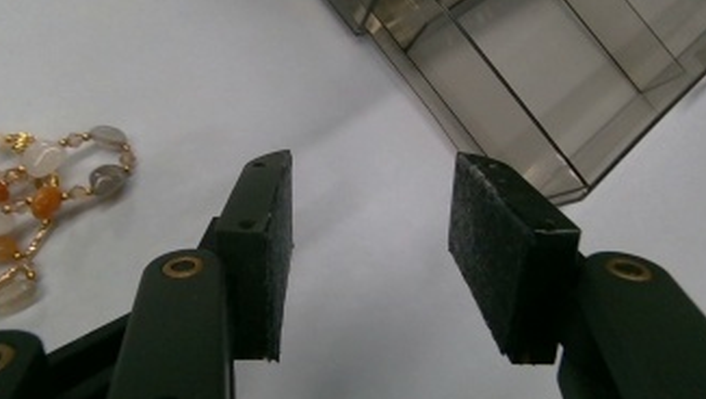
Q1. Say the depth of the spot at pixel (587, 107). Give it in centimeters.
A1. Approx. 17.3 cm.

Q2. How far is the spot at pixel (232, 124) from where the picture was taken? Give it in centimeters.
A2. Approx. 13.8 cm.

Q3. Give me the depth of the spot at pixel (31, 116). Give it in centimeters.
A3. Approx. 12.3 cm.

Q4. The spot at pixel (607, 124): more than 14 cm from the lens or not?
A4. Yes.

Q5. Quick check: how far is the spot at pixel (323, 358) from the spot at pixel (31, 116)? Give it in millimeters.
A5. Approx. 104 mm.

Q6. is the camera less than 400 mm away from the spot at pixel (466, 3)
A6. Yes.

